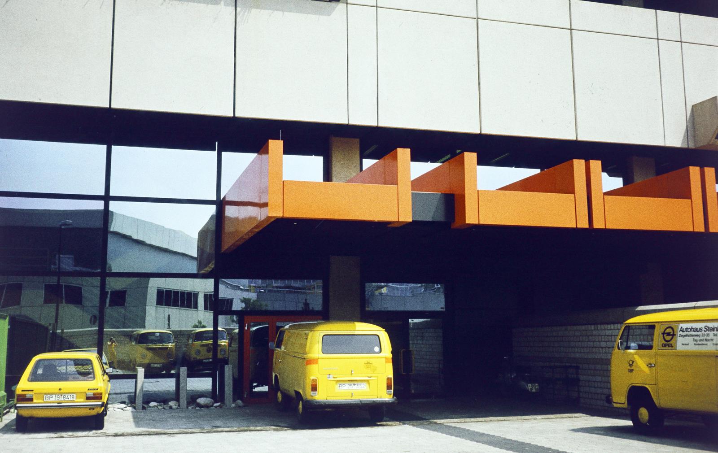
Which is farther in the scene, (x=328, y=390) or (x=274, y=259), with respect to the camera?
(x=274, y=259)

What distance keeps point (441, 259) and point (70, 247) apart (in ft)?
31.3

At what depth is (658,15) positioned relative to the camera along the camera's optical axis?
19.2m

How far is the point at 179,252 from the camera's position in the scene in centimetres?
1653

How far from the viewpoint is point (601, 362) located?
14.9 m

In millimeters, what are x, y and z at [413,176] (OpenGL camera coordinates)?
(1478, 1355, -18234)

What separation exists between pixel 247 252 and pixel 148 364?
354cm

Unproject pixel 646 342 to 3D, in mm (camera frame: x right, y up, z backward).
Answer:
(4884, -1968, -11320)

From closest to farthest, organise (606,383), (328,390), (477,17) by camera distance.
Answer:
(328,390) → (606,383) → (477,17)

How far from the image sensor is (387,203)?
39.9ft

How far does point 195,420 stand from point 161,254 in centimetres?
464

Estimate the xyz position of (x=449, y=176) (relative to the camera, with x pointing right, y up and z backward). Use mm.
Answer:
(1804, 984, -13242)

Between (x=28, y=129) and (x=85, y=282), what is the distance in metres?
4.04

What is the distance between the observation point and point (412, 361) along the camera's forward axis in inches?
714

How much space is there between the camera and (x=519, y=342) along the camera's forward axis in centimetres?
1833

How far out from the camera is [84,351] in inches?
605

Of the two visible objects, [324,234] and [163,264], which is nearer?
[324,234]

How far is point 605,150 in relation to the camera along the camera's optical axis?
18.7 meters

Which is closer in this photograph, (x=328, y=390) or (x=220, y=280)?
(x=328, y=390)

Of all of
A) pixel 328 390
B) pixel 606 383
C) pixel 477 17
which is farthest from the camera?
pixel 477 17

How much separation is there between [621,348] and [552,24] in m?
9.95

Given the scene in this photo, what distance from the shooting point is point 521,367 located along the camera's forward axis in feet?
56.4

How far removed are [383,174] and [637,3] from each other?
38.6 ft
